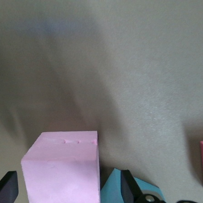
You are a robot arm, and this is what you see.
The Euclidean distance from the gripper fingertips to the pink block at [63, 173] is 3.2 centimeters.
